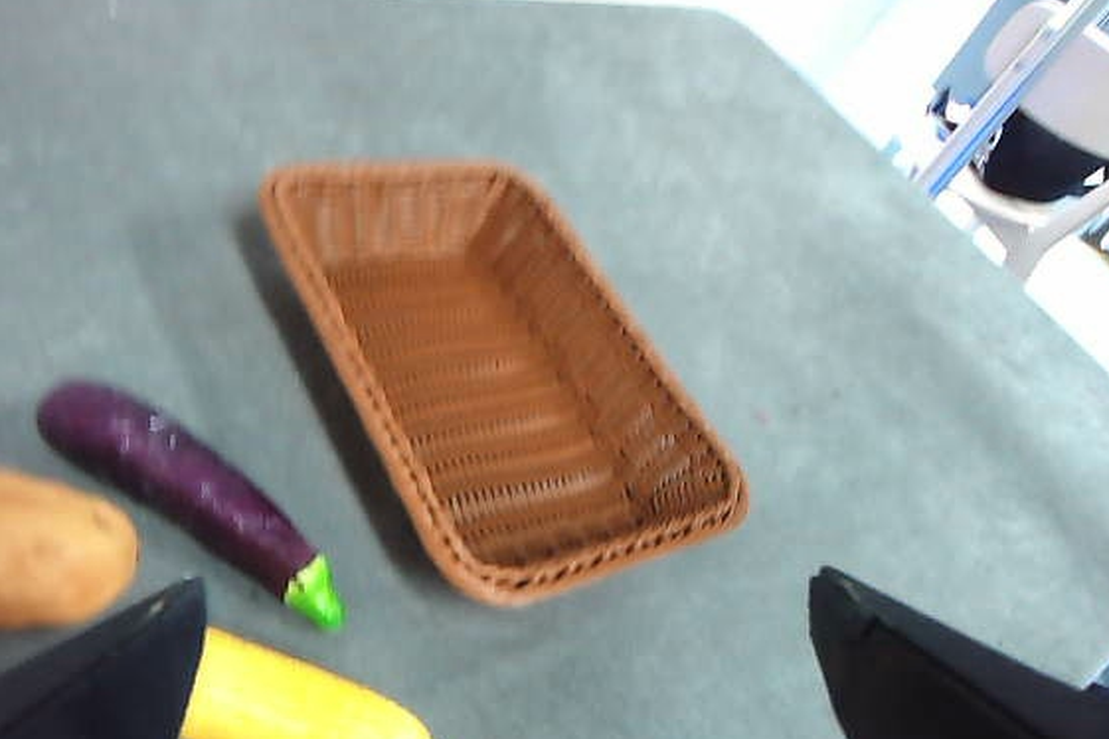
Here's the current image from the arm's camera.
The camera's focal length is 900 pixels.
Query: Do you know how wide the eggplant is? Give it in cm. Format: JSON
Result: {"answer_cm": 4}
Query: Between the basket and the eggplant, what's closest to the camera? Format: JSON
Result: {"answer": "eggplant"}
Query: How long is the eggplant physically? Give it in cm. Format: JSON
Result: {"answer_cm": 15}
